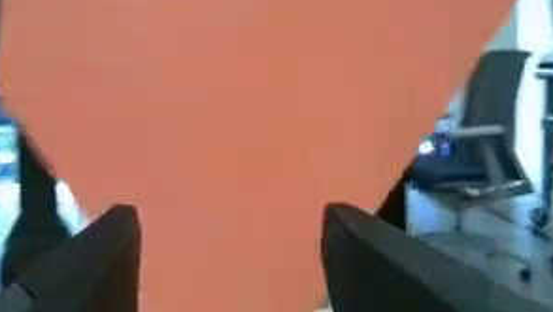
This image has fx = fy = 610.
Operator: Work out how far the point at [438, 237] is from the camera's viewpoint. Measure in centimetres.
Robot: Somewhere near 364.9 centimetres.
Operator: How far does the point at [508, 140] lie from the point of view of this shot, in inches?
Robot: Roughly 124.5 inches from the viewpoint.
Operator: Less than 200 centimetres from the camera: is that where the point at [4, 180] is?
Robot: no
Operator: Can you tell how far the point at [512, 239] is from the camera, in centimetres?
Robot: Depth: 369.2 centimetres.
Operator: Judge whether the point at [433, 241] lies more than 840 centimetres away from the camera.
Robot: no
